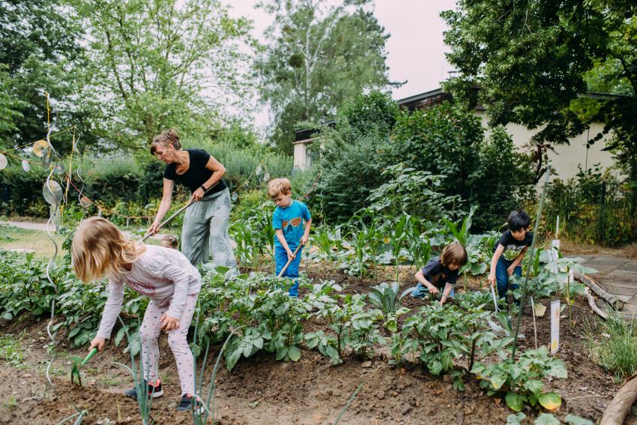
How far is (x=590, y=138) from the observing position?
13406 millimetres

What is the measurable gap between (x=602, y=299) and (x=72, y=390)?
4269 millimetres

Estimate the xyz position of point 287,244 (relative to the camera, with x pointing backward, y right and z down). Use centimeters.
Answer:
(-394, -28, 29)

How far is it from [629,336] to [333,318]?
1775 millimetres

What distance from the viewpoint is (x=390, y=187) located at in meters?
5.74

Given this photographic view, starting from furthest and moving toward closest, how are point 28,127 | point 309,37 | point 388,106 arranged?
point 309,37
point 28,127
point 388,106

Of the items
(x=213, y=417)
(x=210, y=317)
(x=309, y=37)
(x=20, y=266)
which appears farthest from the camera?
(x=309, y=37)

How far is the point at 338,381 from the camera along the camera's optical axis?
8.04 feet

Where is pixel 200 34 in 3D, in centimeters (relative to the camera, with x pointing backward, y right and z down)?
(-2209, -586, -882)

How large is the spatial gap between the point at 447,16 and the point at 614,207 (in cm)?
491

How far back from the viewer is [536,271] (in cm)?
386

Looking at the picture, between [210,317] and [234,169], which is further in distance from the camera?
[234,169]

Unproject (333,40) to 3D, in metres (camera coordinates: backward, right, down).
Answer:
(-26.55, 0.92, -10.24)

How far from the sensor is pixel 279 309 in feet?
8.48

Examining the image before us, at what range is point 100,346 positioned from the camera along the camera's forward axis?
2236mm

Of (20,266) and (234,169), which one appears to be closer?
(20,266)

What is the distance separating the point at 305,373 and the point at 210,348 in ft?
2.29

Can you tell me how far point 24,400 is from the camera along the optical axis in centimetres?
233

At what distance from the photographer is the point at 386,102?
12016mm

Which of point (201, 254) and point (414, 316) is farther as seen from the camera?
point (201, 254)

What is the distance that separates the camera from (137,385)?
6.18 ft

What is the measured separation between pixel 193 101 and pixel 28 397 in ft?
69.4

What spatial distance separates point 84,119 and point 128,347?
66.1 ft
